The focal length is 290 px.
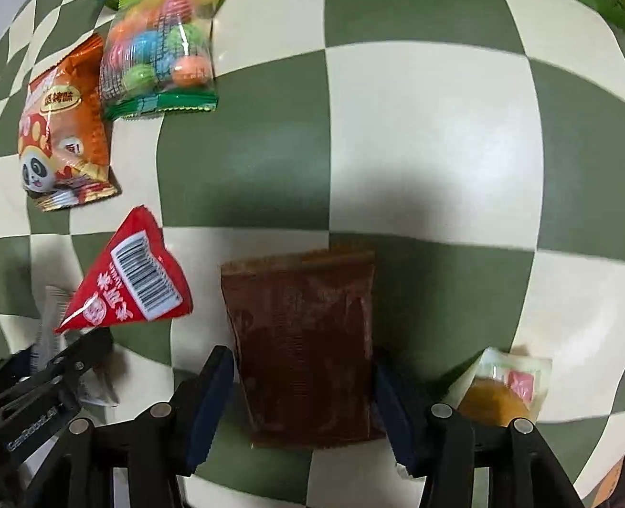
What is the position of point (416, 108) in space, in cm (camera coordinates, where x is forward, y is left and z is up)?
(9.8, -4.0, 5.6)

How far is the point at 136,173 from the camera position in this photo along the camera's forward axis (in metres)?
0.128

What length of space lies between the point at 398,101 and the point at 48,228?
0.229 m

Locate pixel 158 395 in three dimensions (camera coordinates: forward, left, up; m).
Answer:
(0.140, 0.089, -0.081)

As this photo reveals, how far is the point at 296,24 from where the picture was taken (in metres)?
0.104

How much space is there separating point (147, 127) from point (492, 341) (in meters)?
0.186

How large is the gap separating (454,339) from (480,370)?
0.016 m

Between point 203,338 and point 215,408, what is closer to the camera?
point 215,408

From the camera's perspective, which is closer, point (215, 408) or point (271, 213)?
point (215, 408)

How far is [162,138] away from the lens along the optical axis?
0.406 ft

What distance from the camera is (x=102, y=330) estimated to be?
0.132 meters

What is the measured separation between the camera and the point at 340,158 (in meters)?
0.107

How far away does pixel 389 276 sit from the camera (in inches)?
4.17

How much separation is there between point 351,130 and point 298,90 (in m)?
0.029

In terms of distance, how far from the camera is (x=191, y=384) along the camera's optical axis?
80 mm

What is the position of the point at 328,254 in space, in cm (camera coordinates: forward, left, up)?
(10.3, -0.5, 0.0)

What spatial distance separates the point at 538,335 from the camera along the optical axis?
0.091m

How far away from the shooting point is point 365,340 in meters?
0.100

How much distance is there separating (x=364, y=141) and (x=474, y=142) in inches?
1.68

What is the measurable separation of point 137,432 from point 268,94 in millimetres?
129

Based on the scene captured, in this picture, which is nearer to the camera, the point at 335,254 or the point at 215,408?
the point at 215,408
